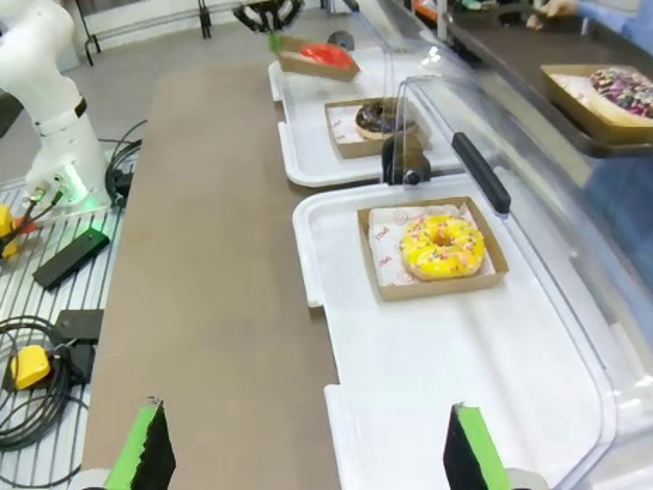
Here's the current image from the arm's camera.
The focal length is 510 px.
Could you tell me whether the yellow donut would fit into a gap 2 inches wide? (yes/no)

no

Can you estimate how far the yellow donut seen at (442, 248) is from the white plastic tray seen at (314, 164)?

10 inches

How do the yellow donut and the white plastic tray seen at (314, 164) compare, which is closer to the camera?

the yellow donut

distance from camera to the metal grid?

34 inches

